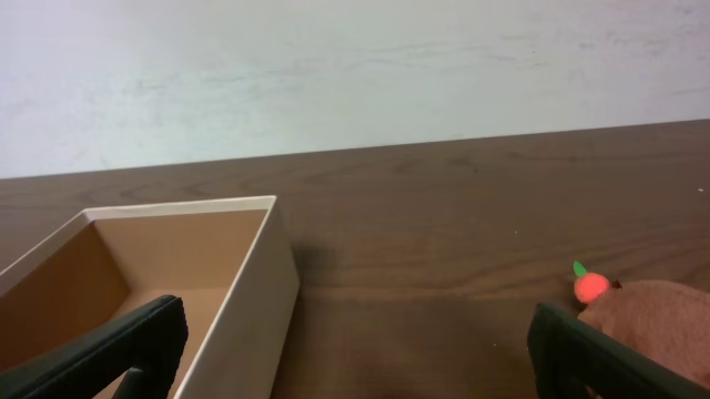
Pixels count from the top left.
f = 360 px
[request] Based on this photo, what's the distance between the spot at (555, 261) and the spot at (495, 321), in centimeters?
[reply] 9.7
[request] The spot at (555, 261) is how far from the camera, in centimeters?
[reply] 33.1
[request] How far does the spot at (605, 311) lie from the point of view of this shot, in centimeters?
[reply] 22.2
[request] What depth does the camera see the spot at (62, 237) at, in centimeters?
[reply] 29.1
